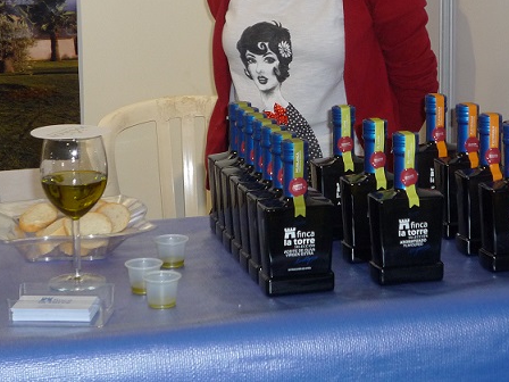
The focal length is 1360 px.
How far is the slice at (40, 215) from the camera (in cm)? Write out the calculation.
Endpoints: (20, 229), (52, 205)
Actual size ≈ 5.3 cm
Size in pixels = √((52 - 20)² + (229 - 205)²) = 40 px
Depth = focal length × actual size / size in pixels = 1360 × 5.3 / 40 = 180.2 cm
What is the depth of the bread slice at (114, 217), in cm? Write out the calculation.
Endpoints: (103, 202), (123, 229)
Actual size ≈ 4.5 cm
Size in pixels = √((123 - 103)² + (229 - 202)²) = 34 px
Depth = focal length × actual size / size in pixels = 1360 × 4.5 / 34 = 180.0 cm
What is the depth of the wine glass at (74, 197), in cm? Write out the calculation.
Endpoints: (65, 124), (86, 291)
Actual size ≈ 20.2 cm
Size in pixels = √((86 - 65)² + (291 - 124)²) = 168 px
Depth = focal length × actual size / size in pixels = 1360 × 20.2 / 168 = 163.5 cm
